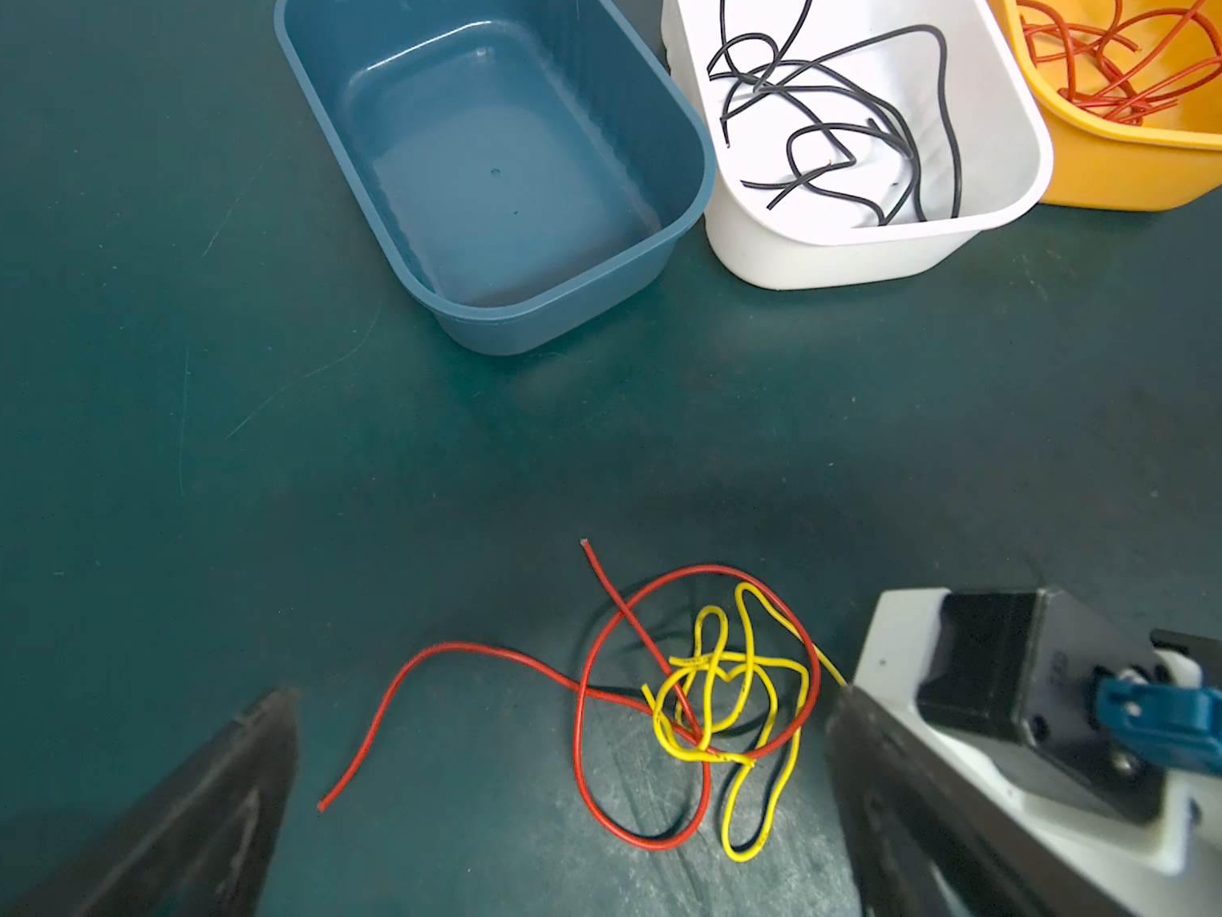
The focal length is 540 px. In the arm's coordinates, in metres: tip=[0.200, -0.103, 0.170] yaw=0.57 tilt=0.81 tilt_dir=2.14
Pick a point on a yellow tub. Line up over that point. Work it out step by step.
Yellow tub: at (1142, 169)
Where the gripper would land: (552, 664)
Gap right in the picture: about 0.315 m
Gap up in the picture: about 0.227 m
Picture right, in the arm's axes = (cos(yaw), sin(yaw)) = (cos(0.57), sin(0.57)) = (0.842, 0.540)
Picture up, in the arm's axes = (-sin(yaw), cos(yaw)) = (-0.540, 0.842)
Move = gap right * picture right + gap up * picture up = 0.315 * (0.842, 0.540) + 0.227 * (-0.540, 0.842) = (0.143, 0.361) m
Target = tip + move = (0.200, -0.103) + (0.143, 0.361) = (0.343, 0.258) m
Distance to move = sqrt(0.143^2 + 0.361^2) = 0.388 m
Lined up to begin with (within 0.02 m)? 0.388 >= 0.02, so no
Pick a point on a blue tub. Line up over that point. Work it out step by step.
Blue tub: at (522, 146)
Where the gripper would land: (552, 664)
Gap right in the picture: about -0.017 m
Gap up in the picture: about 0.281 m
Picture right, in the arm's axes = (cos(yaw), sin(yaw)) = (cos(0.57), sin(0.57)) = (0.842, 0.540)
Picture up, in the arm's axes = (-sin(yaw), cos(yaw)) = (-0.540, 0.842)
Move = gap right * picture right + gap up * picture up = -0.017 * (0.842, 0.540) + 0.281 * (-0.540, 0.842) = (-0.166, 0.227) m
Target = tip + move = (0.200, -0.103) + (-0.166, 0.227) = (0.034, 0.124) m
Distance to move = sqrt((-0.166)^2 + 0.227^2) = 0.281 m
Lined up to begin with (within 0.02 m)? 0.281 >= 0.02, so no
